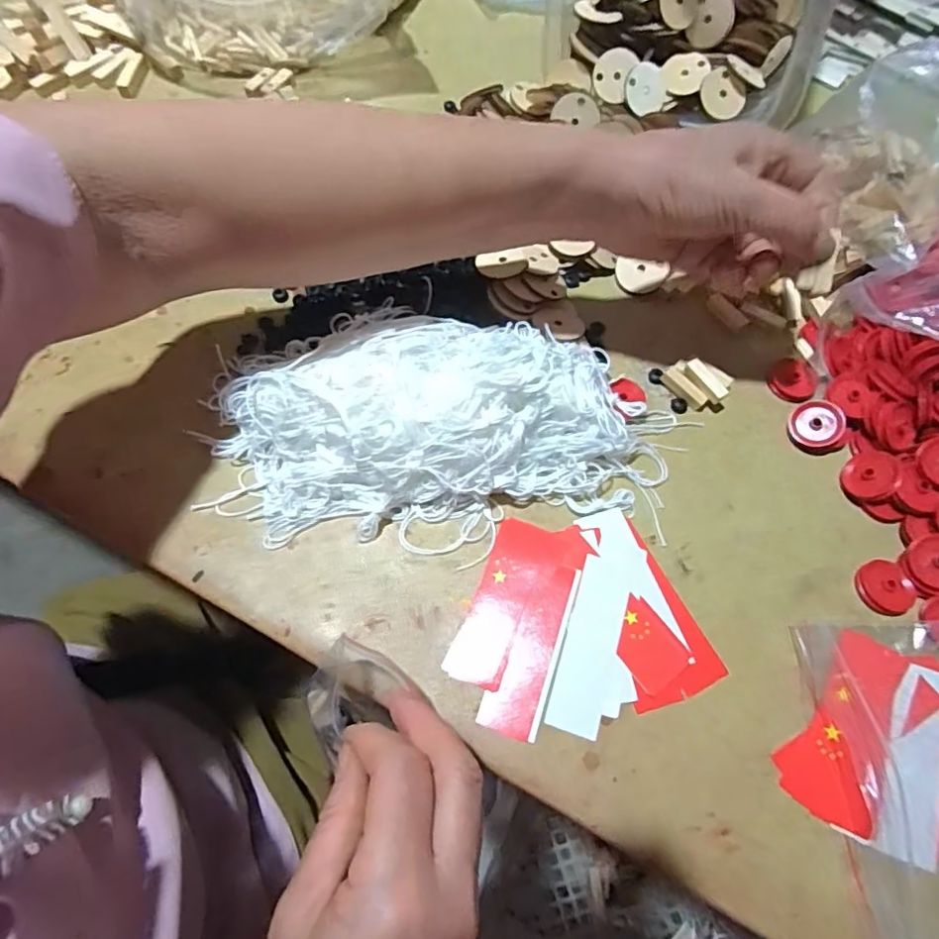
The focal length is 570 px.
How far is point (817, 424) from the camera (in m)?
0.346
